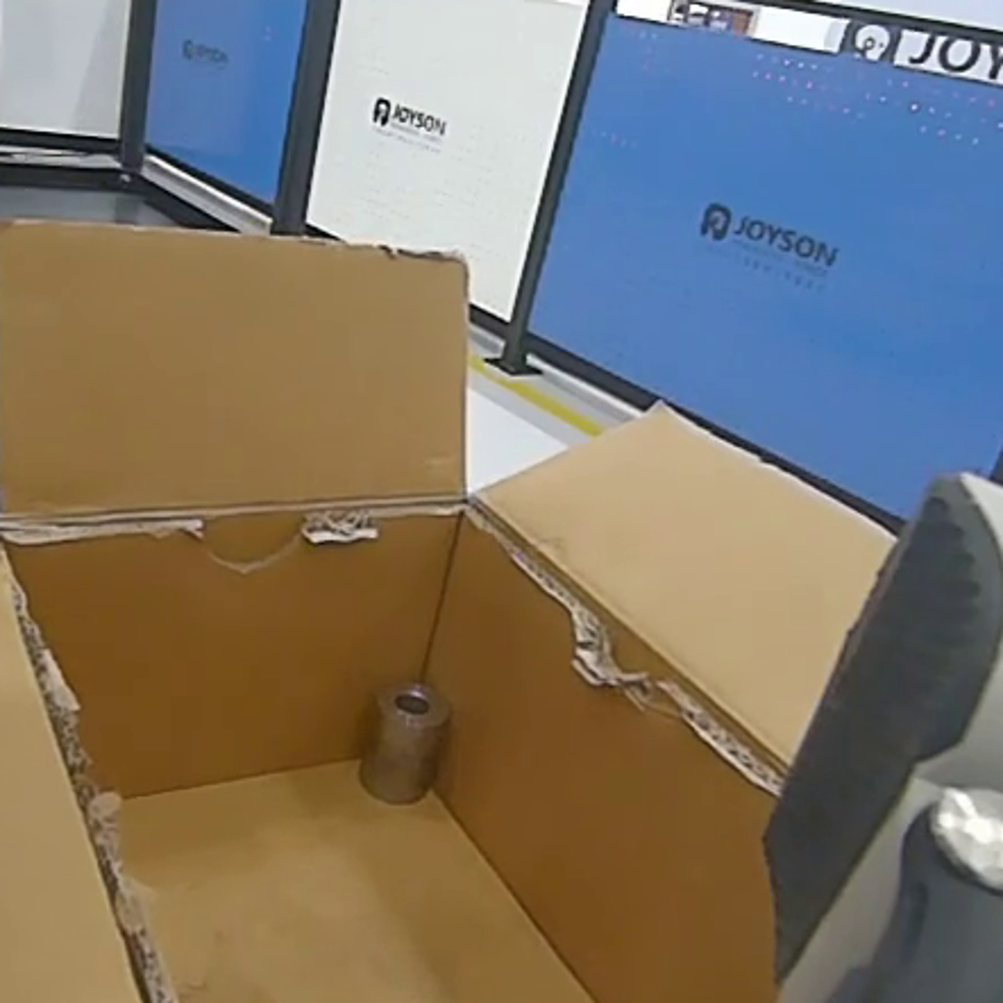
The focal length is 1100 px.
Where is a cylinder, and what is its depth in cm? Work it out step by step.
Location: (409, 745)
Edges: (393, 803), (420, 684)
Size in the image = sqrt((420 - 393)^2 + (803 - 684)^2) = 122 px
Physical size: about 6.1 cm
Distance from the camera = focal length * physical size / size in the image = 1100 * 6.1 / 122 = 55.0 cm
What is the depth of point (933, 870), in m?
0.073
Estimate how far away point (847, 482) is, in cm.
260.4
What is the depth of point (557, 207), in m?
3.152
